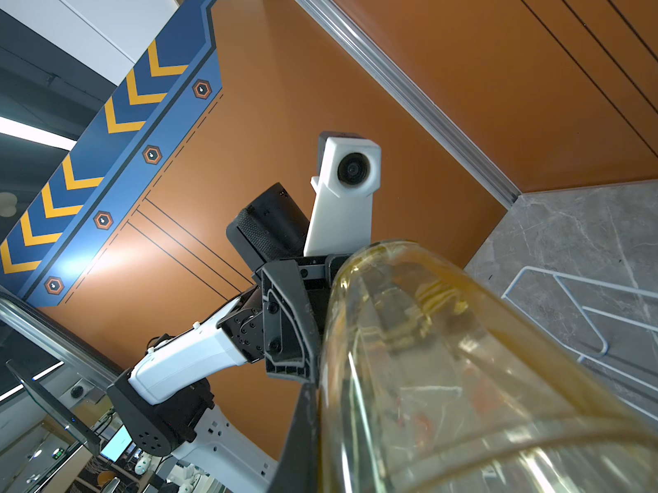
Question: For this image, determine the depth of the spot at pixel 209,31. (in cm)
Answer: 67.5

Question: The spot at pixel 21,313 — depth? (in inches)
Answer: 27.8

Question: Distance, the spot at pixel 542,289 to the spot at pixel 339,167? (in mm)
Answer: 480

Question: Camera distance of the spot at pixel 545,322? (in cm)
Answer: 42.7

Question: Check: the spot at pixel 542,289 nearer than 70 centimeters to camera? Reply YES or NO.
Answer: YES

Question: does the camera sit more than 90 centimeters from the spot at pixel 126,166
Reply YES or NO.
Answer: NO

